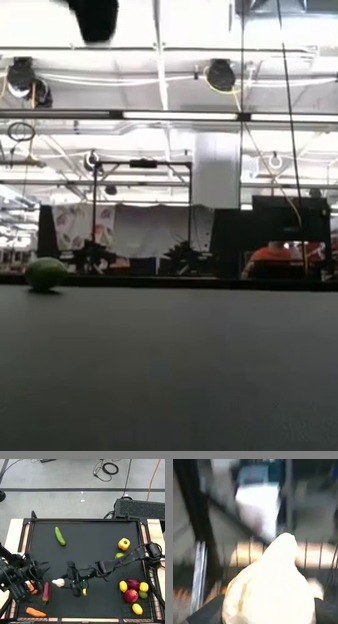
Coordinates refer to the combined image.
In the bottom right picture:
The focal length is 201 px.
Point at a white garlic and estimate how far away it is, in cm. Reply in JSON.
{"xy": [269, 596], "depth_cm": 8.8}
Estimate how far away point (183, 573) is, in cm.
52.3
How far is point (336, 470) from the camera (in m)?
2.45
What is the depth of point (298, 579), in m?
0.10
